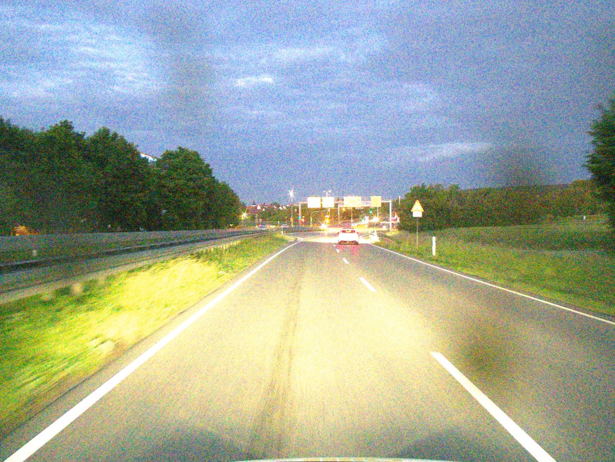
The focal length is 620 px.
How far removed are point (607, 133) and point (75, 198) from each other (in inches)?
2134

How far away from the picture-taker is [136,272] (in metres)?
13.3

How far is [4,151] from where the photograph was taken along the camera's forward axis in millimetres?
60085

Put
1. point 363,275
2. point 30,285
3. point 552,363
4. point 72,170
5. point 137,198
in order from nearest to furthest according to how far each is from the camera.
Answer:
point 552,363 < point 30,285 < point 363,275 < point 72,170 < point 137,198

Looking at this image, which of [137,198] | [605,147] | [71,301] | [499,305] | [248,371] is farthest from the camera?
[137,198]

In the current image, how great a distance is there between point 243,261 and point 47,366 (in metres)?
19.1

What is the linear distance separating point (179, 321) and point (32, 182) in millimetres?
56559

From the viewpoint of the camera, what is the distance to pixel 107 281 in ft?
38.9

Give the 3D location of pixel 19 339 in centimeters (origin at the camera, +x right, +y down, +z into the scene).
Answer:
(-314, 113, 683)

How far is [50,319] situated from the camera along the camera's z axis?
8.05 m

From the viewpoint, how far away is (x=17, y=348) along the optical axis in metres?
6.57

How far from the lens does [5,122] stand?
6223 centimetres

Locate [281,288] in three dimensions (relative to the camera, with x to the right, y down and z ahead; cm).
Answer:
(-65, 138, 1556)

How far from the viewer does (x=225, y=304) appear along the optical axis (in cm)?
1221

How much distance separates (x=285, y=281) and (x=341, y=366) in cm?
1056

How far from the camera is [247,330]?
9199 mm

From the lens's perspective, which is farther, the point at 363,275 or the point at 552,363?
the point at 363,275

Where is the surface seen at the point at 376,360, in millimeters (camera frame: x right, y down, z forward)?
(808, 1445, 7269)

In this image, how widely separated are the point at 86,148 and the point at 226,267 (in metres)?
59.7

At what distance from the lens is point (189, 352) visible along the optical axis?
7.64 metres

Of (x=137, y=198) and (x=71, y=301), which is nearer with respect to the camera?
(x=71, y=301)

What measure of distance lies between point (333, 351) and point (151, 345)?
95.3 inches

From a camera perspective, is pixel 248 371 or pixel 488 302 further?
pixel 488 302
